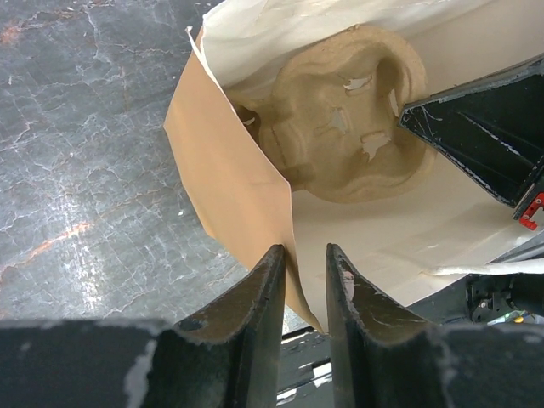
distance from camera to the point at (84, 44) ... 13.4 in
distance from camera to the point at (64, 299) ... 13.8 in
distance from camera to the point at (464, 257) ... 6.7 in
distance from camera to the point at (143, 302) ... 14.6 in
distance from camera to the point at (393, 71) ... 8.3 in
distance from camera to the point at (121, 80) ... 13.8 in
